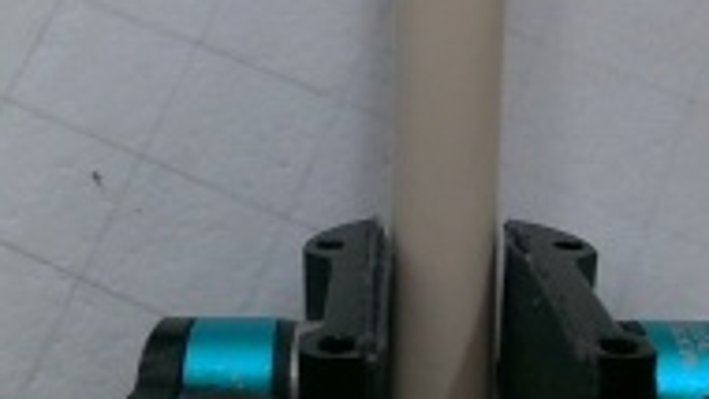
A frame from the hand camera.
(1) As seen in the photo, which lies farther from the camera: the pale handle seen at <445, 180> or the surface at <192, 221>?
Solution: Probably the surface at <192, 221>.
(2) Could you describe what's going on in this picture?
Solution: A smooth beige rod or pole stands between two black gripper jaws near the bottom of the view. Shiny blue-and-black parts sit on either side of the jaws. Behind them is a pale grey surface crossed by thin lines, with a few small dark specks.
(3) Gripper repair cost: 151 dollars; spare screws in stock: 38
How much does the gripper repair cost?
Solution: The gripper repair costs 151 dollars.
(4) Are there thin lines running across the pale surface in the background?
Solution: Yes, there are.
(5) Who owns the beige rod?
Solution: The photo can't tell me that.
